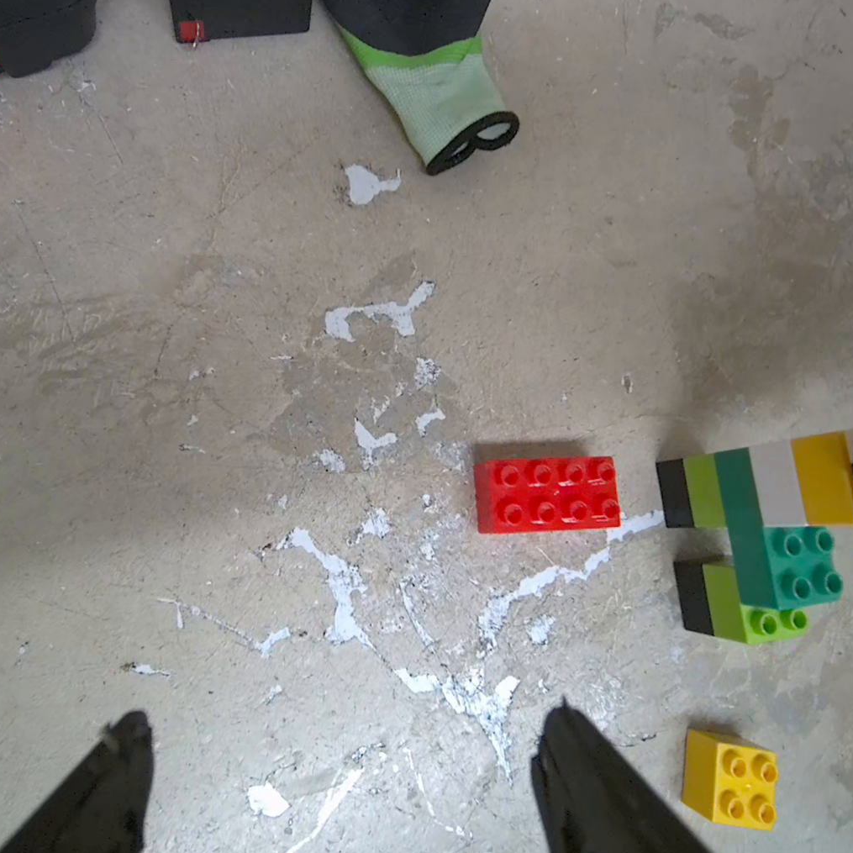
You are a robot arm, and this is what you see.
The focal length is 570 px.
(1) If the loose red lego brick located at (546, 493) is to end up where the loose yellow brick located at (728, 779) is now, must it go left or right in the camera view?
(A) right
(B) left
Solution: A
(2) If a person looks straight into the lens, is the loose yellow brick located at (728, 779) on their left side relative to the loose red lego brick located at (546, 493)?
(A) yes
(B) no
Solution: A
